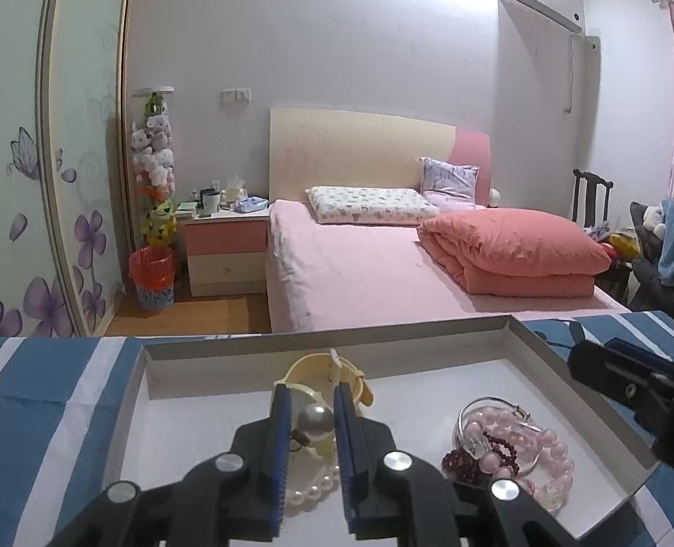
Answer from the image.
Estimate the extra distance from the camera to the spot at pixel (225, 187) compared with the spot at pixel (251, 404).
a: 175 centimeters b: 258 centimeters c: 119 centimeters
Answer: a
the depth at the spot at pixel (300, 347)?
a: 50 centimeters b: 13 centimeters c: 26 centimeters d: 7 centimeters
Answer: c
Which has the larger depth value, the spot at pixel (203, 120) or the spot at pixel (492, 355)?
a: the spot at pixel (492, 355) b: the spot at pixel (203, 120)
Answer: b
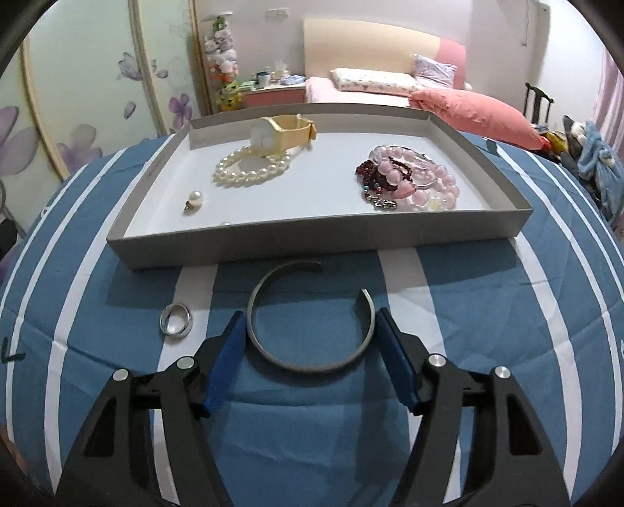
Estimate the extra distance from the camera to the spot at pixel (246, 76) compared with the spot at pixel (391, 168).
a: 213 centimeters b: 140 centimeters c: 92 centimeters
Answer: b
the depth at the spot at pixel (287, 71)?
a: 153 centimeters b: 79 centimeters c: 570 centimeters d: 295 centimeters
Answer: a
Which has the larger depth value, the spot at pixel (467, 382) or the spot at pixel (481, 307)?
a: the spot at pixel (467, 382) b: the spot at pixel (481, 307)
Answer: b
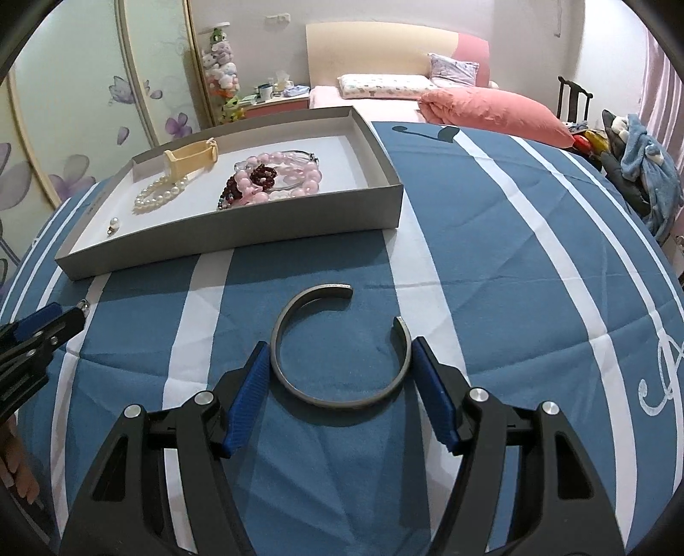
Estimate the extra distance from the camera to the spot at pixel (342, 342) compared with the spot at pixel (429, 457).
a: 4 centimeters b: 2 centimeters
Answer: a
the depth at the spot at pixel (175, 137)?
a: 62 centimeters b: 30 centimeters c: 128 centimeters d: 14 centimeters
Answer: c
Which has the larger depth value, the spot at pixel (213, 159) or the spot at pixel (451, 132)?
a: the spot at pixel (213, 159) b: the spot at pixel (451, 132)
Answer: b
